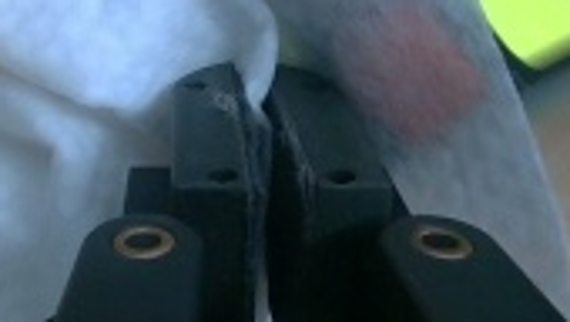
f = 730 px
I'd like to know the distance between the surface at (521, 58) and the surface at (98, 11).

4.9 centimeters

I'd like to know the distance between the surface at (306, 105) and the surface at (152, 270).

3.1 centimeters

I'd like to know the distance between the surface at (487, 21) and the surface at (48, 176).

5.3 centimeters

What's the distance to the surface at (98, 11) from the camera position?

8.8 centimeters

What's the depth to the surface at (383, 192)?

7.5 centimeters

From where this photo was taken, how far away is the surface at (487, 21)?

7.6 centimeters

